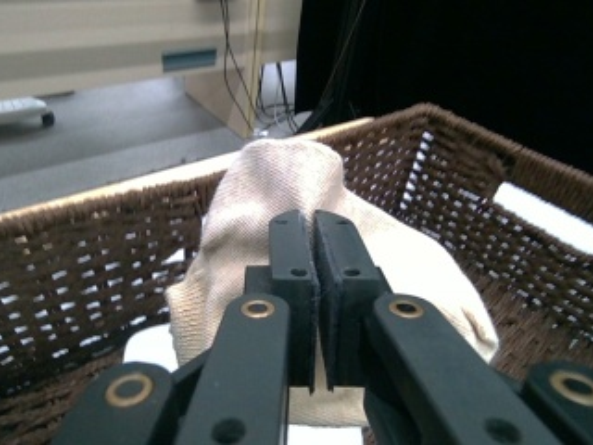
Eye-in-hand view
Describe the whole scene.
A dark gripper with closed jaws is holding a light beige cloth over a brown woven basket. Behind the basket there is a grey floor, pale furniture with some loose cables, and a large black area on the right.

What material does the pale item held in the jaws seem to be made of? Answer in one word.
Fabric

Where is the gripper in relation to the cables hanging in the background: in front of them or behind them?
In front of them

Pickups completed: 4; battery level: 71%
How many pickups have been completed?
4 pickups

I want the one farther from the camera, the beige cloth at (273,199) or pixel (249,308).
the beige cloth at (273,199)

